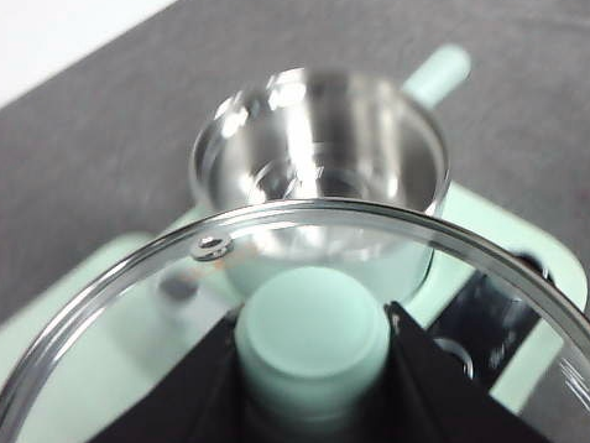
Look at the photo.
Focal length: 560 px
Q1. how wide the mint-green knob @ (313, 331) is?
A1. Roughly 2.8cm.

